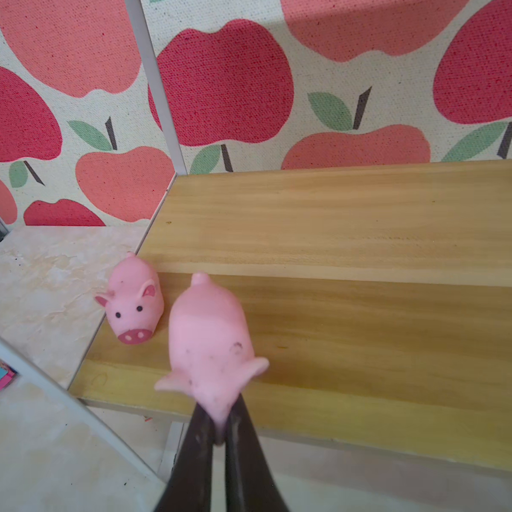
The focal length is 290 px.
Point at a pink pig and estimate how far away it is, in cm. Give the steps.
Position in the image: (130, 301)
Edges: (108, 284), (159, 318)
Size in the image = √((159 − 108)² + (318 − 284)²) = 61 px
Physical size ≈ 3.4 cm
Depth = focal length × physical size / size in the image = 290 × 3.4 / 61 = 16.2 cm
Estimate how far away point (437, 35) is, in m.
0.29
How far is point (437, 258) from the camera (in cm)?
16.6
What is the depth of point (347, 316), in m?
0.15
